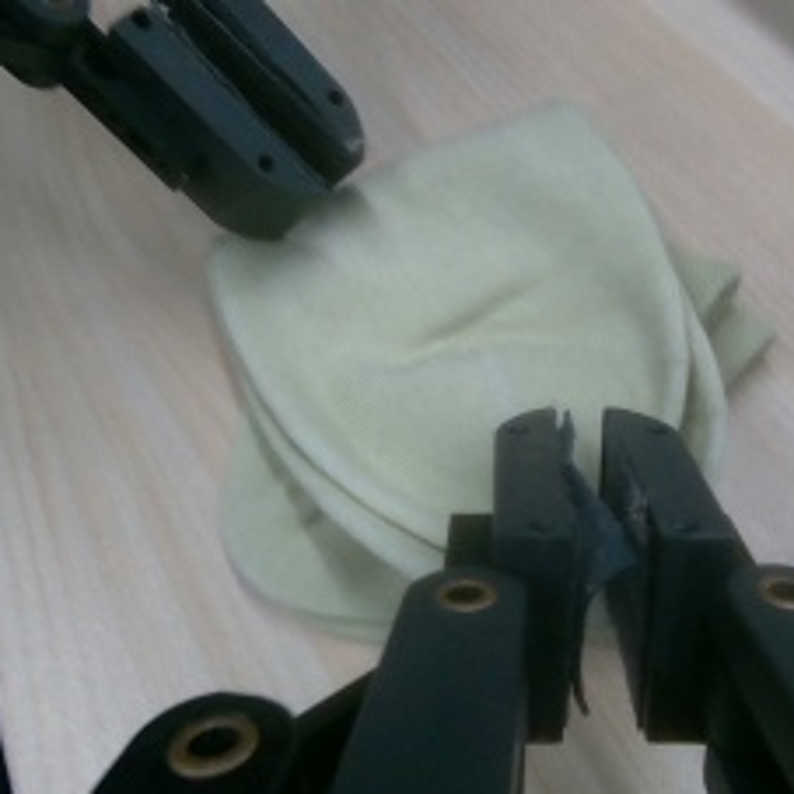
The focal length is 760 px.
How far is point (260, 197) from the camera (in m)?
0.129
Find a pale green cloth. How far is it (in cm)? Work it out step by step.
Pixel: (477, 295)
Opposite edges: (230, 472), (667, 251)
Span in the image = √((667 - 230)² + (472 - 251)²) = 490 px
Physical span ≈ 9.0 cm
Depth = focal length · physical span / span in the image = 760 · 9.0 / 490 = 14.0 cm
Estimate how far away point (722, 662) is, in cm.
6.9
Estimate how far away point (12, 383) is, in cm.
16.0
